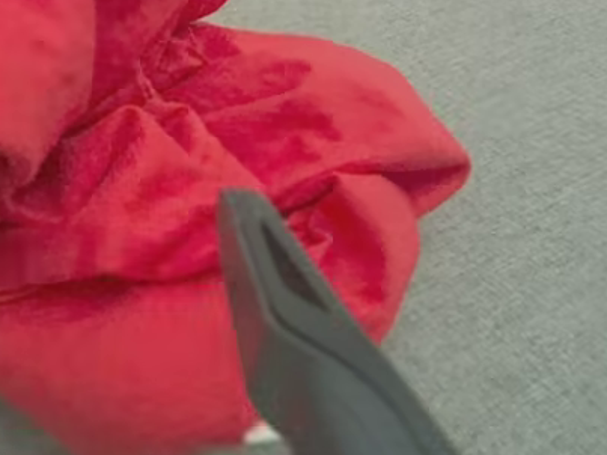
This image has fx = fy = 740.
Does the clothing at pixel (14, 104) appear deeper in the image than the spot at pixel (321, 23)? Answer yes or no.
No
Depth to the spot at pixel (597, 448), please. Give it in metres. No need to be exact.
The spot at pixel (597, 448) sits about 0.22 m away.
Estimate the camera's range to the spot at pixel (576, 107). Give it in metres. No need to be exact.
The camera is 0.32 m from the spot at pixel (576, 107).
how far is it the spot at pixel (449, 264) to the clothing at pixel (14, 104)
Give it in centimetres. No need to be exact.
Best guess: 15 cm.
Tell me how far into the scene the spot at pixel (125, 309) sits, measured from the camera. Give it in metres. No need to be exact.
0.15 m.
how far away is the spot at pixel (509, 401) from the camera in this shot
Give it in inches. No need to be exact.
I'd say 9 in.
